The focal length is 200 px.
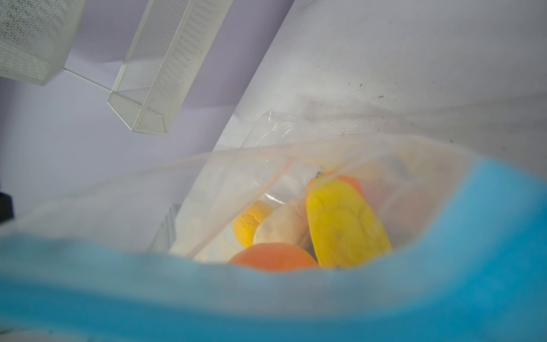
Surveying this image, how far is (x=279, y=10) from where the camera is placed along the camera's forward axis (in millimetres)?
470

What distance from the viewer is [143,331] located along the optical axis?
0.548ft

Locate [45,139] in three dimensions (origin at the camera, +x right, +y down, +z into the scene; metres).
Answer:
(-0.463, -0.060, 0.394)

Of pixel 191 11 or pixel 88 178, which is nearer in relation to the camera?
pixel 191 11

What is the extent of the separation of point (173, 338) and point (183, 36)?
0.351 metres

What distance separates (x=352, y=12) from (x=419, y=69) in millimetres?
162

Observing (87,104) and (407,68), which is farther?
(87,104)

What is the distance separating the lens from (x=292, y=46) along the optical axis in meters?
0.398

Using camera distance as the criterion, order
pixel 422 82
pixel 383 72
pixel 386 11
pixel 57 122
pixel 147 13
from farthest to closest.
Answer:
pixel 57 122
pixel 147 13
pixel 386 11
pixel 383 72
pixel 422 82

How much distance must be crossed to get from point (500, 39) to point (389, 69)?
0.088 metres

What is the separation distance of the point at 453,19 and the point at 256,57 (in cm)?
39.2

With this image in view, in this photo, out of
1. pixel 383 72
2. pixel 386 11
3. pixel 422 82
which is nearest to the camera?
pixel 422 82

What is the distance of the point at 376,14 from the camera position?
0.273m

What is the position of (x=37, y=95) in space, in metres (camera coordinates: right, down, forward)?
(-0.440, -0.131, 0.359)

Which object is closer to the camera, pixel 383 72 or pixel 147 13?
pixel 383 72

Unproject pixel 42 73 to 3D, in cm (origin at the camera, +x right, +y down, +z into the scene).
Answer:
(-31.7, -12.6, 26.5)

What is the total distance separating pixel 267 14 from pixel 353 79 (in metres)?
0.327

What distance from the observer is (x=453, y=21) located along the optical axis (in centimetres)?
20.2

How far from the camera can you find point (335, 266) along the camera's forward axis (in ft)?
0.395

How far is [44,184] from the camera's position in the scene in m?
0.429

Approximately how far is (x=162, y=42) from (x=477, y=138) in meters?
0.496

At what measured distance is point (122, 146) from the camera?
0.465 meters

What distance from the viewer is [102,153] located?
452 mm
